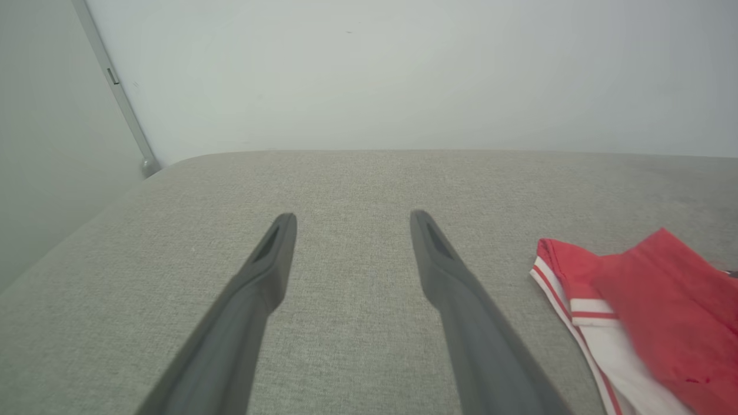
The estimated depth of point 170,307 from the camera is 22.0 centimeters.
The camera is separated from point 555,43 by 51.5 centimeters.
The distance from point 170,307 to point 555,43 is 69.7 centimeters.
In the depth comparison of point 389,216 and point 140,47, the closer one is point 389,216.
